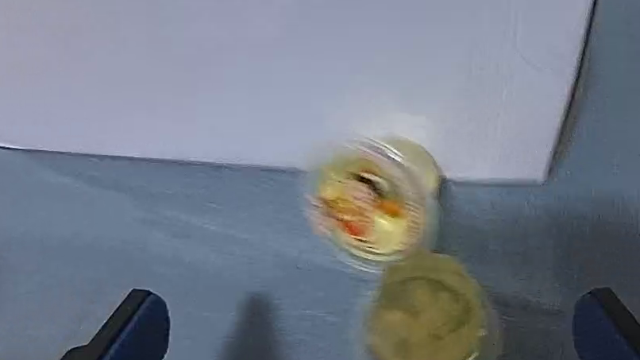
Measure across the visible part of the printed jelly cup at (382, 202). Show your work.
True size ≈ 4.3 cm
Opposite edges: (308, 196), (438, 208)
Size in pixels = √((438 − 308)² + (208 − 196)²) = 131 px
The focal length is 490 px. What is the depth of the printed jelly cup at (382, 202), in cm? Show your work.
Distance from the camera = focal length × true size / size in pixels = 490 × 4.3 / 131 = 16.1 cm
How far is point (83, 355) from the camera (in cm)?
7.7
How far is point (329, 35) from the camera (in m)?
0.141
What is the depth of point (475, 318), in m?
0.125
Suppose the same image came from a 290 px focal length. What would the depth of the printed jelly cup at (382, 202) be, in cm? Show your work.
Distance from the camera = focal length × true size / size in pixels = 290 × 4.3 / 131 = 9.5 cm
